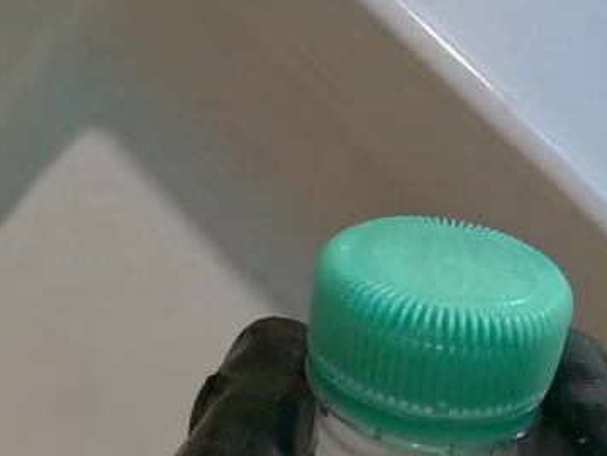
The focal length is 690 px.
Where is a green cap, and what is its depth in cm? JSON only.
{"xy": [439, 326], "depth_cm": 7.0}
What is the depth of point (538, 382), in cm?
7.6
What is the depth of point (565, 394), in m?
0.077
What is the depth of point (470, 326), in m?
0.071
